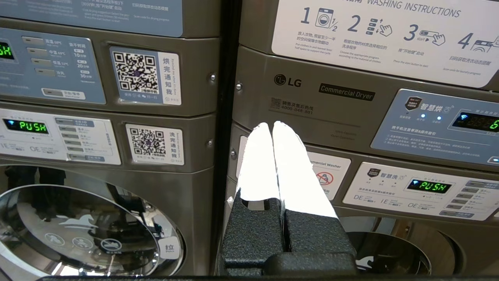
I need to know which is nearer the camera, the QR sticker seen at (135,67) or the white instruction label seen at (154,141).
The QR sticker

